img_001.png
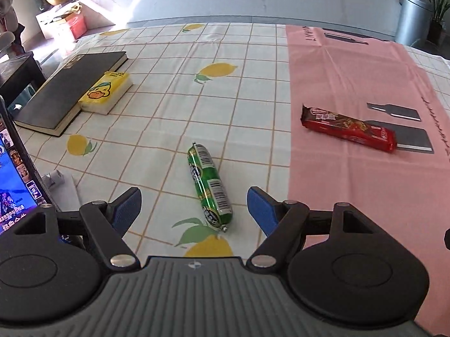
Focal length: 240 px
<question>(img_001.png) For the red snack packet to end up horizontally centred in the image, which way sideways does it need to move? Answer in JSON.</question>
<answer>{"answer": "left"}</answer>
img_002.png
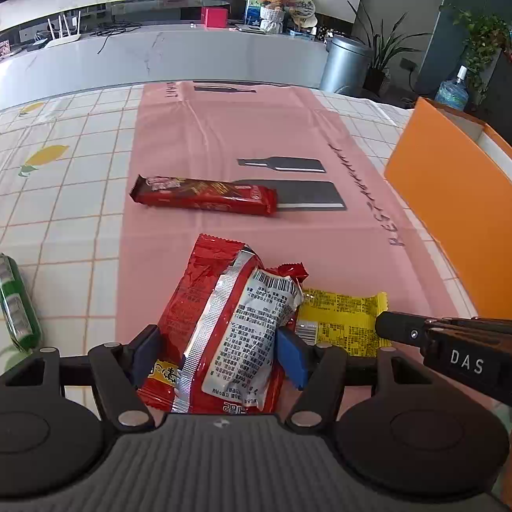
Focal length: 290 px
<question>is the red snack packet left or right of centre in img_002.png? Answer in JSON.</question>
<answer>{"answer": "left"}</answer>
